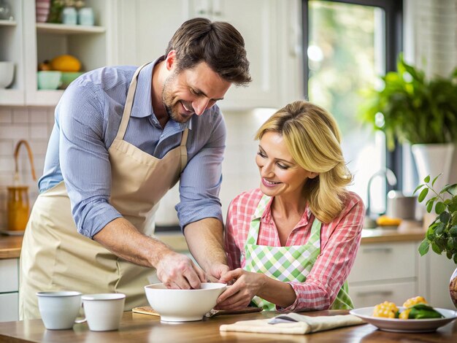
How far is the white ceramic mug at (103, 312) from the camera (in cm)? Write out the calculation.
Endpoints: (81, 300), (125, 300)
True size ≈ 10.6 cm
Size in the image = 125 − 81 = 44 px
Focal length ≈ 770 px
Depth = focal length × true size ÷ size in the image = 770 × 10.6 ÷ 44 = 185.5 cm
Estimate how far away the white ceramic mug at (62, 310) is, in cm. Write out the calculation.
Endpoints: (37, 306), (81, 306)
True size ≈ 10.8 cm
Size in the image = 81 − 37 = 44 px
Depth = focal length × true size ÷ size in the image = 770 × 10.8 ÷ 44 = 189.0 cm
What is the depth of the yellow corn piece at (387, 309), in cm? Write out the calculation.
Endpoints: (373, 308), (399, 311)
True size ≈ 6.3 cm
Size in the image = √((399 − 373)² + (311 − 308)²) = 26 px
Depth = focal length × true size ÷ size in the image = 770 × 6.3 ÷ 26 = 186.6 cm
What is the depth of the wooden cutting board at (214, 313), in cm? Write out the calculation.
Endpoints: (132, 311), (260, 311)
True size ≈ 36.6 cm
Size in the image = 260 − 132 = 128 px
Depth = focal length × true size ÷ size in the image = 770 × 36.6 ÷ 128 = 220.2 cm
